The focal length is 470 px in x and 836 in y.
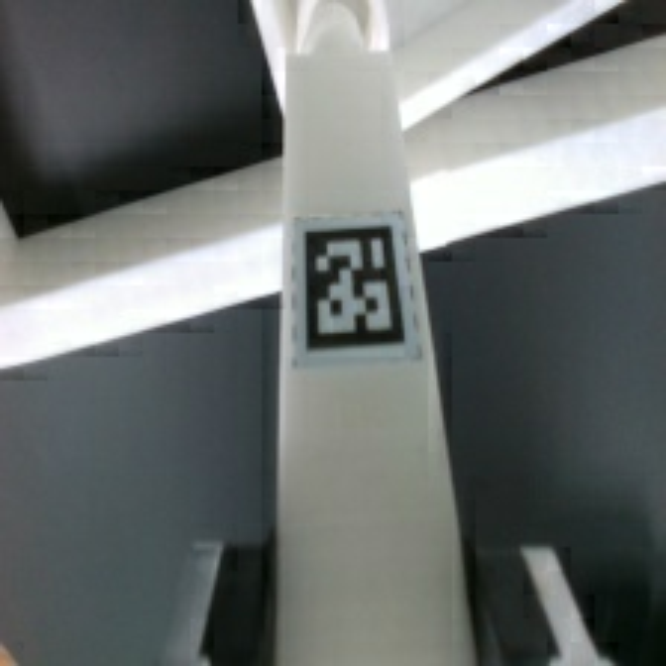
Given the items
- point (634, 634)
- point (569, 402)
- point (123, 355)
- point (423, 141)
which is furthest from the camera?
point (634, 634)

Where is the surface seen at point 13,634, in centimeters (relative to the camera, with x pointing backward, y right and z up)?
(-38.4, -26.6, -14.2)

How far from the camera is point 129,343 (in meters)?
0.26

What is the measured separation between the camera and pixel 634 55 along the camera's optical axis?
19.6 centimetres

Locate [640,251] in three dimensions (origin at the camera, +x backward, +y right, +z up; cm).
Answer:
(-24.9, 16.0, 2.3)

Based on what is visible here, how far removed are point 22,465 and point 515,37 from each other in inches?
12.40

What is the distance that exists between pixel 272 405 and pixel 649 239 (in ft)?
0.70

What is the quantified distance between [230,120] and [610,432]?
260mm

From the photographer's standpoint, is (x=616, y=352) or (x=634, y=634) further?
(x=634, y=634)

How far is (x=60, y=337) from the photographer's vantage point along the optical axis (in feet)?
0.71

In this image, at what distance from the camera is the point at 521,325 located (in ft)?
0.87

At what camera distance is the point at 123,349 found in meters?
0.27

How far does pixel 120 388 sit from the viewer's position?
27.6 cm

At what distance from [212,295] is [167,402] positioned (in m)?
0.09

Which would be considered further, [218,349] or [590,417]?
[590,417]

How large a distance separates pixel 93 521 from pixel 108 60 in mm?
201

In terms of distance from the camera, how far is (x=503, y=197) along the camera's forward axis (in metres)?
0.19

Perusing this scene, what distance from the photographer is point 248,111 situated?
210 millimetres

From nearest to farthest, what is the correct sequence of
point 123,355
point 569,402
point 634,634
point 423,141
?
1. point 423,141
2. point 123,355
3. point 569,402
4. point 634,634

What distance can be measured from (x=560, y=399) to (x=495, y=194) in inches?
5.29

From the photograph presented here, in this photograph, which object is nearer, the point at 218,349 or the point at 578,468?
the point at 218,349

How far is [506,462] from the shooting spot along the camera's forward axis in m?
0.31

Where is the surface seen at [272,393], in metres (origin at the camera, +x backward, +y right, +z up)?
(-0.281, -0.039, -0.022)
